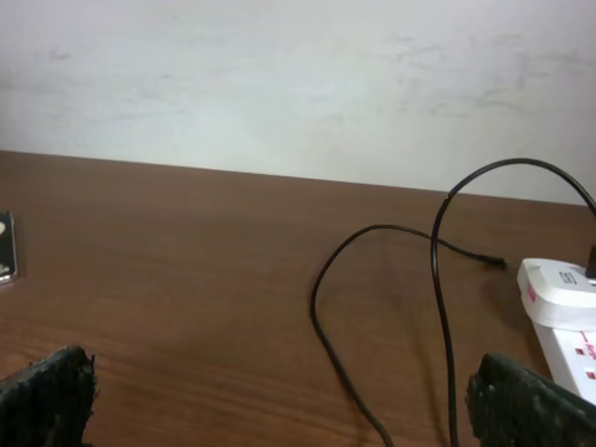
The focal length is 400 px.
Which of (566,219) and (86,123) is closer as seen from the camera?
(566,219)

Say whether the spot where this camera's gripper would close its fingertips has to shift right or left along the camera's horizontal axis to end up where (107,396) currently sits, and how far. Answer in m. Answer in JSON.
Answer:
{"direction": "left", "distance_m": 0.135}

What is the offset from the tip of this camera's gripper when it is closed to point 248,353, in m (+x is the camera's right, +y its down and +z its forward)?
(-0.037, 0.070, 0.230)

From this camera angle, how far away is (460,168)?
58.4cm

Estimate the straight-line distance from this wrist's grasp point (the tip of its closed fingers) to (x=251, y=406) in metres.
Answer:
0.212

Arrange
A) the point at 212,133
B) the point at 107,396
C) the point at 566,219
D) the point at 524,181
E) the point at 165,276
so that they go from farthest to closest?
1. the point at 212,133
2. the point at 524,181
3. the point at 566,219
4. the point at 165,276
5. the point at 107,396

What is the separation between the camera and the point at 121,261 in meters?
0.433

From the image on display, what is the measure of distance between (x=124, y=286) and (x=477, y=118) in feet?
1.593

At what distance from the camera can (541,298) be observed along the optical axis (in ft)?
1.033

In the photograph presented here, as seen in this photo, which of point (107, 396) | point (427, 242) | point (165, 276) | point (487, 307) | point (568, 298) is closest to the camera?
point (107, 396)

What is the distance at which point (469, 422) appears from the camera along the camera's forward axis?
274mm

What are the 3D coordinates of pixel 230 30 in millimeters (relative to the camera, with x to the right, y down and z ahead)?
(-95, -270, 558)

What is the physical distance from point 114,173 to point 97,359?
41.2 cm

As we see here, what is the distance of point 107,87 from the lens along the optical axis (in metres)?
0.636

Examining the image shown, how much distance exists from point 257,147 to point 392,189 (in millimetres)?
218

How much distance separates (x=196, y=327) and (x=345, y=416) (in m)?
0.147

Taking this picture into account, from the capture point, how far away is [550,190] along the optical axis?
1.879ft

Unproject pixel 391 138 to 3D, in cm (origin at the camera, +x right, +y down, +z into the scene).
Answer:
(13.4, -12.2, 58.3)

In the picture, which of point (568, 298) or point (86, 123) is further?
point (86, 123)

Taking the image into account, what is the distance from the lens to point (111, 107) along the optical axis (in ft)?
2.139

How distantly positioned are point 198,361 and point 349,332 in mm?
128

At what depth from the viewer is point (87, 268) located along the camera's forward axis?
0.420 meters

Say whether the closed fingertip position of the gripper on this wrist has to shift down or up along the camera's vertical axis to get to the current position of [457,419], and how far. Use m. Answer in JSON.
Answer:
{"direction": "down", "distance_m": 0.099}

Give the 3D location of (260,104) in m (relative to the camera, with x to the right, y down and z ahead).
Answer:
(-0.057, -0.177, 0.599)

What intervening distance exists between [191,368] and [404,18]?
473mm

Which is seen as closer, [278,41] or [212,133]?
[278,41]

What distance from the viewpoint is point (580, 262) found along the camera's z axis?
448mm
